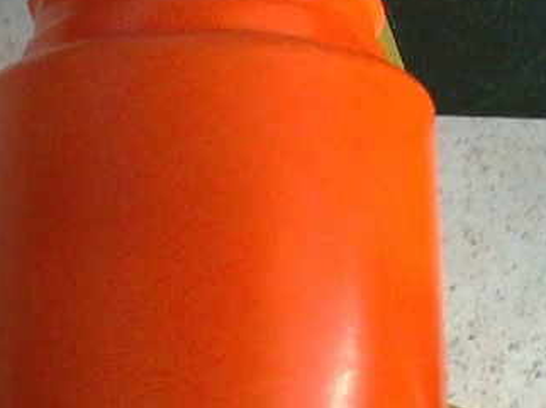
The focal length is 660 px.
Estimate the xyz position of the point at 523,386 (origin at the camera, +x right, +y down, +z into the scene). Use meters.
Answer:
(0.097, 0.071, 0.273)

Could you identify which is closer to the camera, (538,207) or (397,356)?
(397,356)

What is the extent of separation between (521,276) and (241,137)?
264 mm

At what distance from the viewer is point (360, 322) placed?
57 mm

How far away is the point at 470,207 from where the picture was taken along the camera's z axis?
29.2 centimetres

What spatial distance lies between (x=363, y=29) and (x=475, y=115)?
75 mm

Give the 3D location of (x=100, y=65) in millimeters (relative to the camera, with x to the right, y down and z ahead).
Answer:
(-14, -12, 54)

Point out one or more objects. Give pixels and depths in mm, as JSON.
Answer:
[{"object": "orange bottle", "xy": [194, 295], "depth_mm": 52}]

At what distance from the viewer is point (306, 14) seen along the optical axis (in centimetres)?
6.3

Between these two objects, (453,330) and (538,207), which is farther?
(538,207)

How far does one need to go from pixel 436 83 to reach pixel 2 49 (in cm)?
14.9

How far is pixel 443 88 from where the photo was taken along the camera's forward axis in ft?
0.45

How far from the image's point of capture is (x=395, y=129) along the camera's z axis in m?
0.06

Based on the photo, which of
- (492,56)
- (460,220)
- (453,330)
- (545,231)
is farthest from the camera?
(545,231)

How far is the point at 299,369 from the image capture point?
5.3 centimetres

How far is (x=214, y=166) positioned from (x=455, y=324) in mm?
232

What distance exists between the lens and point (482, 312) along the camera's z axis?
276 mm

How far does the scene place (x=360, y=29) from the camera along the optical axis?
2.76 inches
